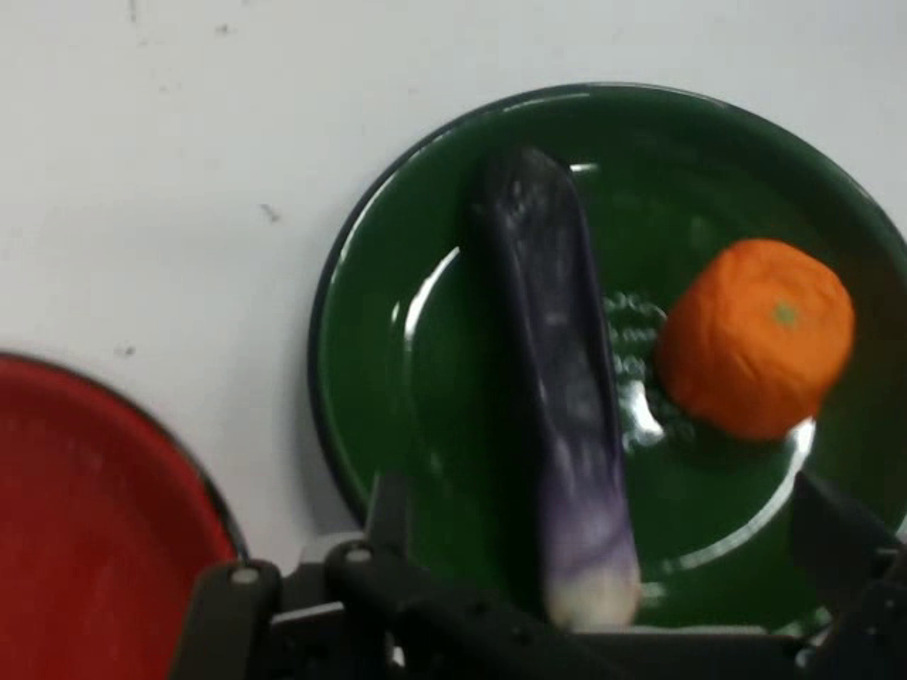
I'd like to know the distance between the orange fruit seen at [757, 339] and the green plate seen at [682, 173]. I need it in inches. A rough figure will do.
About 4 in apart.
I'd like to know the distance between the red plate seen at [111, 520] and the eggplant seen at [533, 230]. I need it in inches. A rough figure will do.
About 7 in apart.
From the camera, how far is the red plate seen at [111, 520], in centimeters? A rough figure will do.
Looks like 30 cm.
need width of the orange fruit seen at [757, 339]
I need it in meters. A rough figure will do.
I'd say 0.05 m.
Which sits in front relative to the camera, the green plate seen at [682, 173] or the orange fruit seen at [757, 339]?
The orange fruit sits closer.
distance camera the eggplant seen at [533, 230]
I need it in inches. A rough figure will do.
I'd say 12 in.
